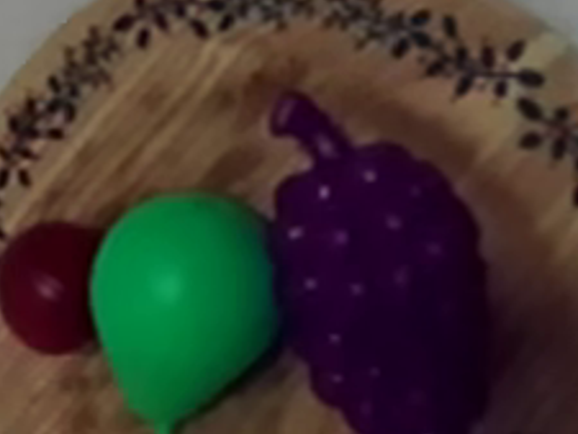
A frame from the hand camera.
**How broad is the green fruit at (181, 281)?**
Approximately 0.060 m.

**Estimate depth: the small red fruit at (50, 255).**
It's 0.340 m away.

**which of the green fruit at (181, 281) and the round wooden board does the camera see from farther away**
The round wooden board sits farther back.

